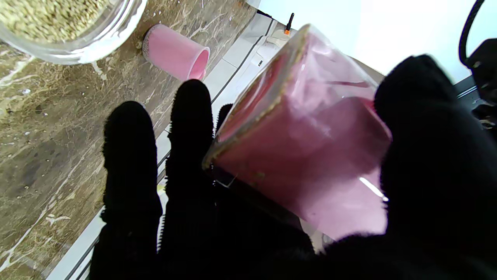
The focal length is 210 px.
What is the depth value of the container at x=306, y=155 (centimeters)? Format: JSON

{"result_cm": 6.9}

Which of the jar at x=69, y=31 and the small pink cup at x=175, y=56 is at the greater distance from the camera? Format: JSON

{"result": "small pink cup"}

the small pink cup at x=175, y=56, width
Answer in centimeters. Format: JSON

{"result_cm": 5.6}

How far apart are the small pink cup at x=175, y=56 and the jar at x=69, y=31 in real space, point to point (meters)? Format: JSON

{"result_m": 0.118}

